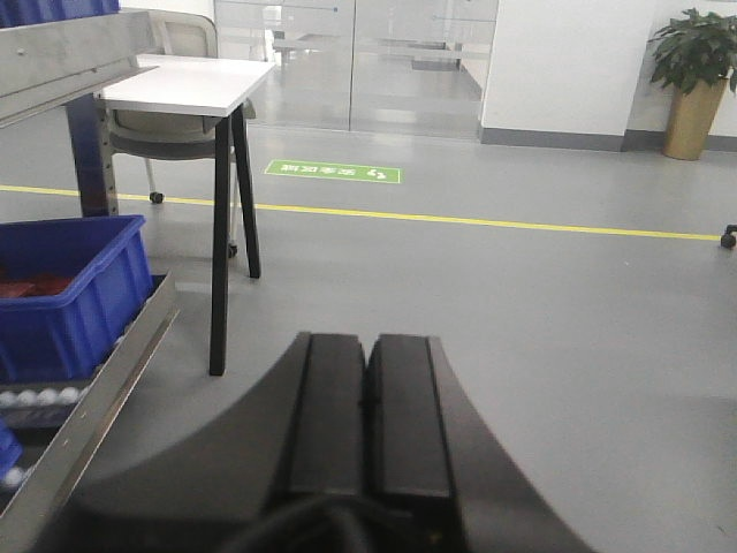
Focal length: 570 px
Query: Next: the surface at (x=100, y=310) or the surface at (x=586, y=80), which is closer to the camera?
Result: the surface at (x=100, y=310)
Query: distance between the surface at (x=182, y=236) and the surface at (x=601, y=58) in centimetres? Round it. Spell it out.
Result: two hundred ninety-two centimetres
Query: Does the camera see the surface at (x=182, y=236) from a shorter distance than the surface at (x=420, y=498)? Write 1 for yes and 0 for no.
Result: 0
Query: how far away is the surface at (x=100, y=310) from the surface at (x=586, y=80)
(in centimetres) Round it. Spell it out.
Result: three hundred sixty-two centimetres
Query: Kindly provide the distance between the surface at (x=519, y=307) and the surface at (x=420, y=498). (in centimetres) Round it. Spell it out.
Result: one hundred ninety-eight centimetres
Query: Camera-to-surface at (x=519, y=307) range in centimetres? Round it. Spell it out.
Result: one hundred ninety-seven centimetres
